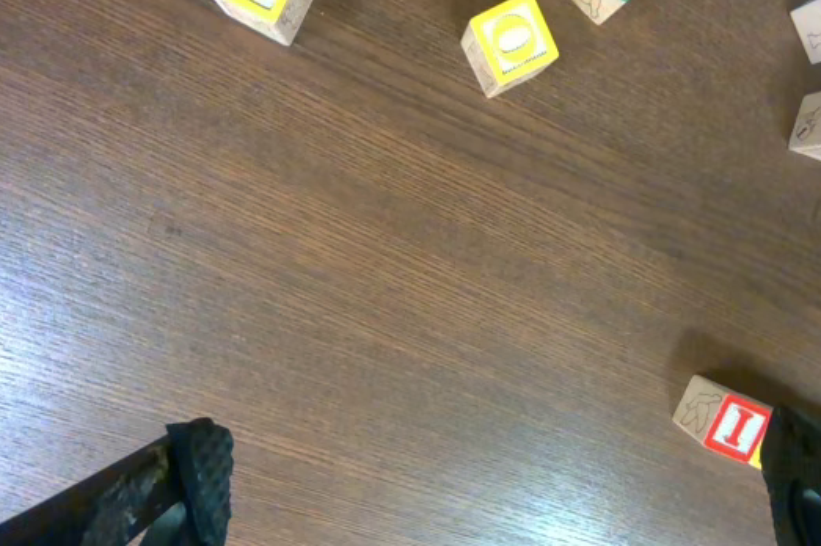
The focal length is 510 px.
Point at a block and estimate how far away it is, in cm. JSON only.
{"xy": [509, 46], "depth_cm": 21.8}
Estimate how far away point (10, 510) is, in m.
0.235
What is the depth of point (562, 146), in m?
0.258
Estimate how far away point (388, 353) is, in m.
0.254
